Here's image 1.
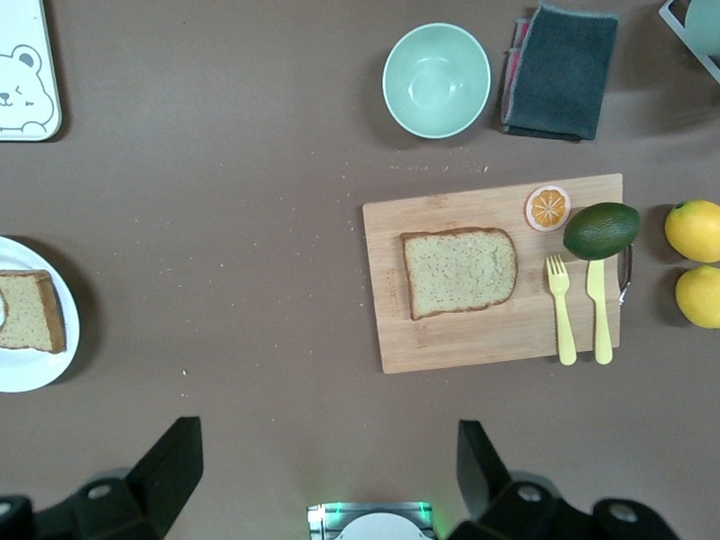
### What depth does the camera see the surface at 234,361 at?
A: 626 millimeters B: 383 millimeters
A

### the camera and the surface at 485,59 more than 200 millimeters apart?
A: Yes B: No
A

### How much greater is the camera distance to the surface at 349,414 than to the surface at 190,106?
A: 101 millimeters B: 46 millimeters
A

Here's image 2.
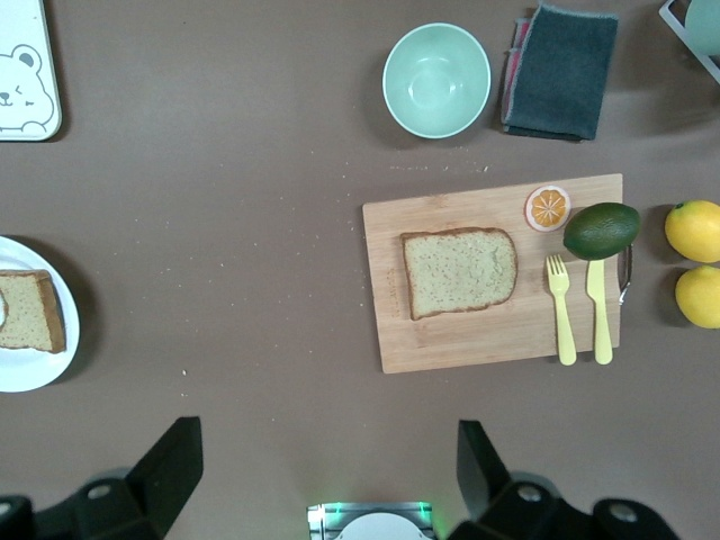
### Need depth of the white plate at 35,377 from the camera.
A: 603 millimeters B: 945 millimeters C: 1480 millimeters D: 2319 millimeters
A

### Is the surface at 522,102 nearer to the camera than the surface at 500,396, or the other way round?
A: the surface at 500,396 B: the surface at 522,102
B

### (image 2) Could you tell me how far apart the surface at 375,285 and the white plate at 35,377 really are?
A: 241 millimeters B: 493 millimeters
B

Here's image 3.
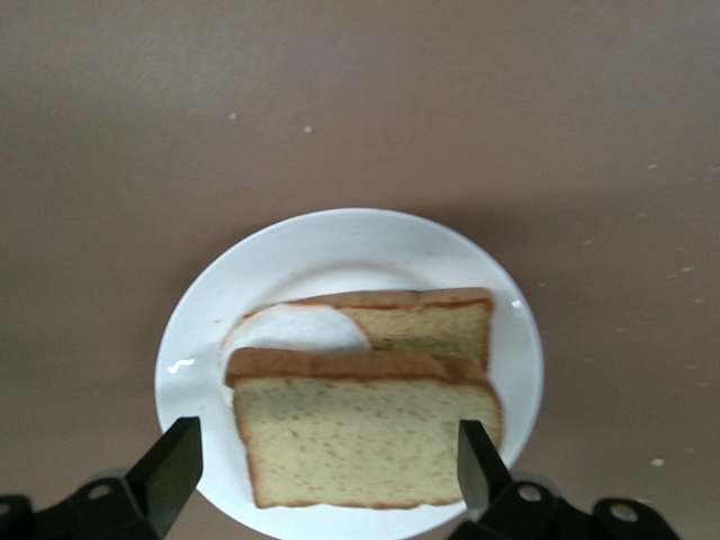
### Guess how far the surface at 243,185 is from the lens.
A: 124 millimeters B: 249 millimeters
B

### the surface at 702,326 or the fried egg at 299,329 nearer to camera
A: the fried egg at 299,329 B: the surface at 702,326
A

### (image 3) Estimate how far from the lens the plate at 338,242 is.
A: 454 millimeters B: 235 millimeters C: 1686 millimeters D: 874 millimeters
B

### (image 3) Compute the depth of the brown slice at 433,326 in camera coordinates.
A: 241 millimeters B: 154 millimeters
A

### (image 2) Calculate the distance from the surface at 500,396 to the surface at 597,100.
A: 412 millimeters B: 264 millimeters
A

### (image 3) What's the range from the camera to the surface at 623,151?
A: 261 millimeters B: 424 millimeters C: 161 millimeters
A

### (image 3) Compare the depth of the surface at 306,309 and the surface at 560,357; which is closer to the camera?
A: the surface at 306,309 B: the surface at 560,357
A

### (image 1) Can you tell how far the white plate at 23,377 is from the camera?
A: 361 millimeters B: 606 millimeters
B

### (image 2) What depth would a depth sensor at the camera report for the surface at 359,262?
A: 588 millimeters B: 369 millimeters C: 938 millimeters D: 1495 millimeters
A

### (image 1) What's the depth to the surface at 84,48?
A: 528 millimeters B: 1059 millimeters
A

